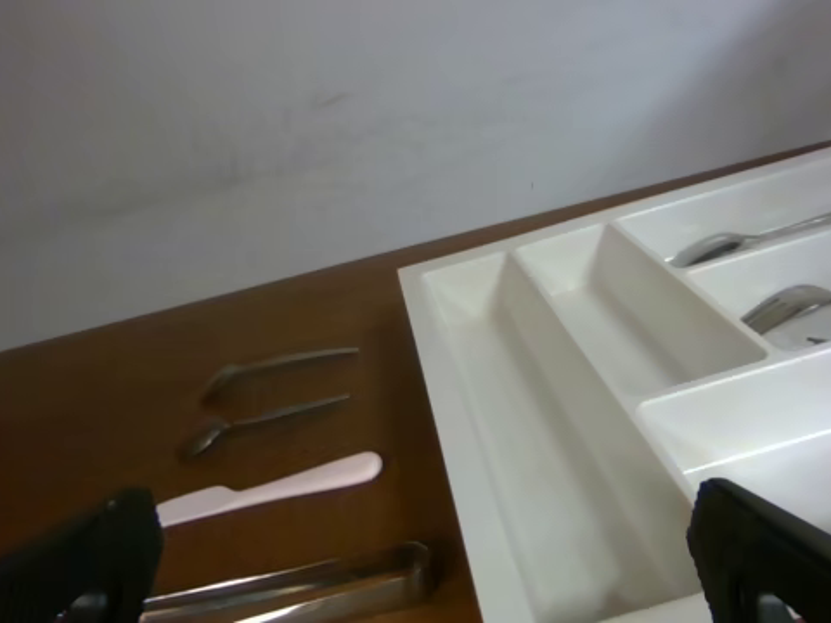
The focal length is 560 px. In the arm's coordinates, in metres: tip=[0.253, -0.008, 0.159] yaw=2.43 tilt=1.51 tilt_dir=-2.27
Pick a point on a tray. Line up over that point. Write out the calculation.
Tray: pixel (613, 395)
Spot straight below the gripper: below the image
Gap right in the image ~ 0.068 m
Gap up in the image ~ 0.157 m
Image right, in the arm's axes = (cos(yaw), sin(yaw)) = (cos(2.43), sin(2.43)) = (-0.757, 0.653)
Image up, in the arm's axes = (-sin(yaw), cos(yaw)) = (-0.653, -0.757)
Move = gap right * image right + gap up * image up = 0.068 * (-0.757, 0.653) + 0.157 * (-0.653, -0.757) = (-0.154, -0.074) m
Goal = tip + move = (0.253, -0.008) + (-0.154, -0.074) = (0.099, -0.082) m
Distance to move = sqrt((-0.154)**2 + (-0.074)**2) = 0.171 m
Lined up to begin with (within 0.02 m)? 0.171 >= 0.02, so no
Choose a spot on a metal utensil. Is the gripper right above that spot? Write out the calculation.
Metal utensil: pixel (798, 300)
Spot straight below the gripper: below the image
Gap right in the image ~ 0.216 m
Gap up in the image ~ 0.261 m
Image right, in the arm's axes = (cos(yaw), sin(yaw)) = (cos(2.43), sin(2.43)) = (-0.757, 0.653)
Image up, in the arm's axes = (-sin(yaw), cos(yaw)) = (-0.653, -0.757)
Move = gap right * image right + gap up * image up = 0.216 * (-0.757, 0.653) + 0.261 * (-0.653, -0.757) = (-0.334, -0.057) m
Goal = tip + move = (0.253, -0.008) + (-0.334, -0.057) = (-0.081, -0.065) m
Distance to move = sqrt((-0.334)**2 + (-0.057)**2) = 0.339 m
Lined up (within 0.02 m)? 0.339 >= 0.02, so no
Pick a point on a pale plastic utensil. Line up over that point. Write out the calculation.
Pale plastic utensil: pixel (352, 469)
Spot straight below the gripper: below the image
Gap right in the image ~ -0.086 m
Gap up in the image ~ 0.184 m
Image right, in the arm's axes = (cos(yaw), sin(yaw)) = (cos(2.43), sin(2.43)) = (-0.757, 0.653)
Image up, in the arm's axes = (-sin(yaw), cos(yaw)) = (-0.653, -0.757)
Move = gap right * image right + gap up * image up = -0.086 * (-0.757, 0.653) + 0.184 * (-0.653, -0.757) = (-0.055, -0.195) m
Goal = tip + move = (0.253, -0.008) + (-0.055, -0.195) = (0.198, -0.203) m
Distance to move = sqrt((-0.055)**2 + (-0.195)**2) = 0.203 m
Lined up to begin with (within 0.02 m)? 0.203 >= 0.02, so no
